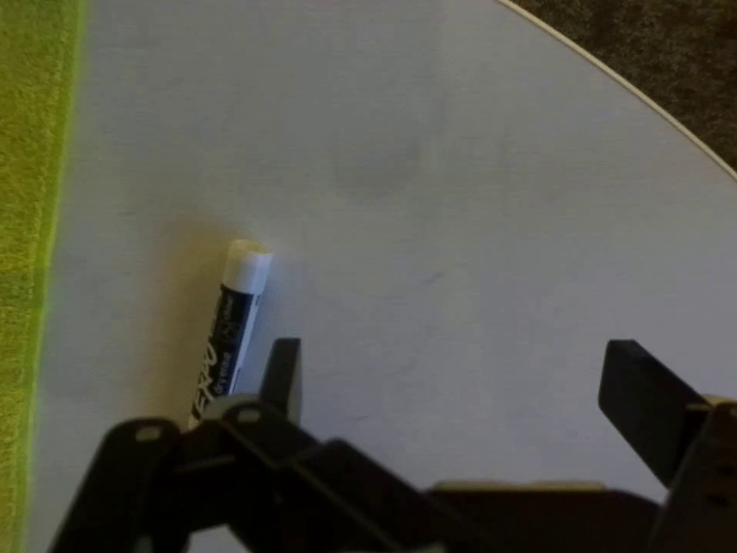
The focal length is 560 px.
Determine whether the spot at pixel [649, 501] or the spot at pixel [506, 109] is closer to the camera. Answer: spot at pixel [649, 501]
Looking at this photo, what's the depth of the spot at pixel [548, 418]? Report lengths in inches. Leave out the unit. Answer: 10.5
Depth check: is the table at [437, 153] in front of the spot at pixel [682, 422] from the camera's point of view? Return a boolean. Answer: False
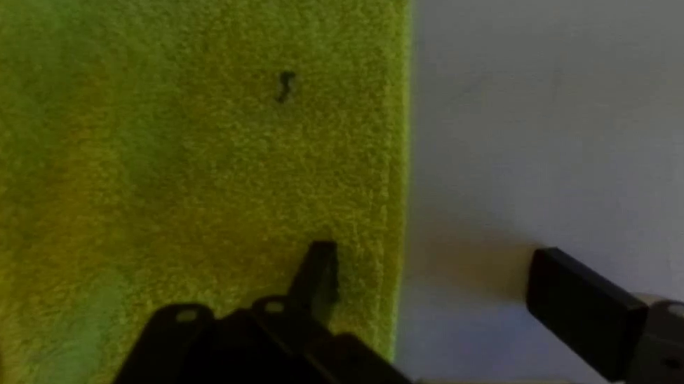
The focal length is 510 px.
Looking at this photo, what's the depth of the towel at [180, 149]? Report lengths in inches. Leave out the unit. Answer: 5.9
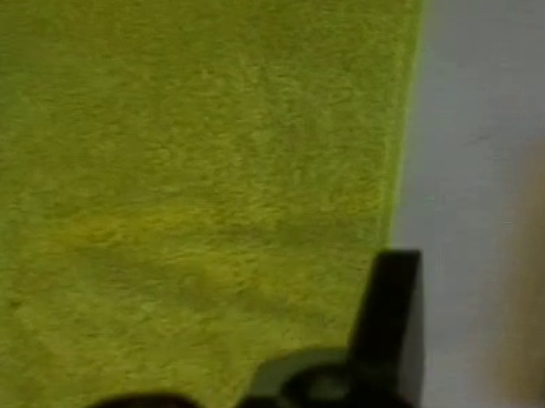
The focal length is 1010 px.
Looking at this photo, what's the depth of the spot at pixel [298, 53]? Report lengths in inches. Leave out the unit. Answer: 15.2
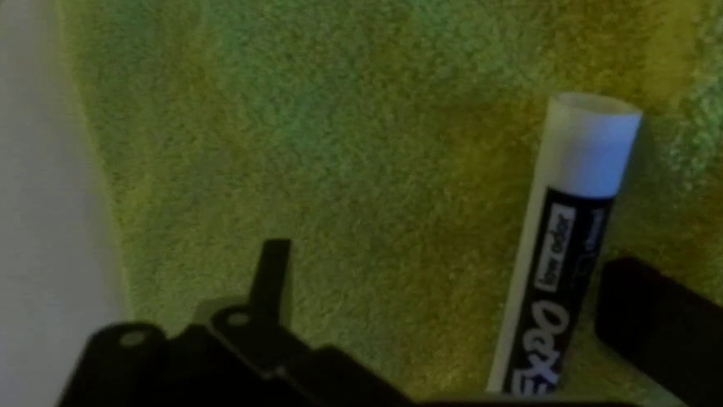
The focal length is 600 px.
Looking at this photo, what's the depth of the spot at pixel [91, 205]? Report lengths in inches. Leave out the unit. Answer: 9.3
